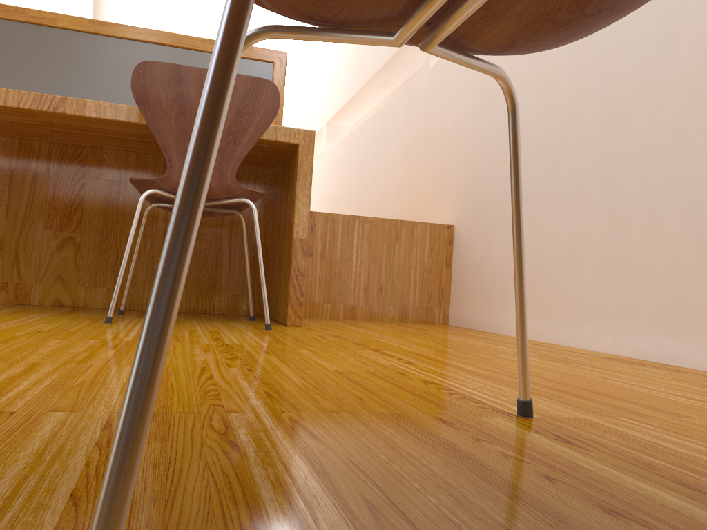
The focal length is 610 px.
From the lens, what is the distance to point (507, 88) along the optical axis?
2.07ft

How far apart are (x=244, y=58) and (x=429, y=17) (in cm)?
202

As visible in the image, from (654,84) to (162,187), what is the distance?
4.23 feet

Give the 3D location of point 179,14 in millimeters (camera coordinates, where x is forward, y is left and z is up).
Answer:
(7265, 2060, 2978)

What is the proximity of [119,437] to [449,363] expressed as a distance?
0.96 meters

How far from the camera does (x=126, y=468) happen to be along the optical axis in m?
0.23

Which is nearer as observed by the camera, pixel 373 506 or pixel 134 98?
pixel 373 506

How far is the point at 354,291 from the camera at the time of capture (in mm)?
2428

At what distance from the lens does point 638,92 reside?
156 cm

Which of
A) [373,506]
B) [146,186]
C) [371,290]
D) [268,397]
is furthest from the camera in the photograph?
[371,290]

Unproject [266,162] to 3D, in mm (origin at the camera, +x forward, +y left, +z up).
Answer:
(2198, 311, 368)

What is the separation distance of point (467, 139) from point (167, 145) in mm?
1307

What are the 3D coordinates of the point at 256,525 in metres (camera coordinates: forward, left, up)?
(0.33, 0.05, -0.14)

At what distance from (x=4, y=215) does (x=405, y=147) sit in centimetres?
189

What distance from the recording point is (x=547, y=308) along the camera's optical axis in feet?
6.15

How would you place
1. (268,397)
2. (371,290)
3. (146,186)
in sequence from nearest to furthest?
(268,397) → (146,186) → (371,290)

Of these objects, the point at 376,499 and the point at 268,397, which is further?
the point at 268,397

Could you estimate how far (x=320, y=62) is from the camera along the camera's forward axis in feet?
20.0

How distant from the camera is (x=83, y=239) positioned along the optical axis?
2.12 m

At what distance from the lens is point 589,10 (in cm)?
48

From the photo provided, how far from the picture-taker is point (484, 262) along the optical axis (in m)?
2.28

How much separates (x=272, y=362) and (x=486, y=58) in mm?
1811

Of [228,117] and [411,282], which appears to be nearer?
[228,117]
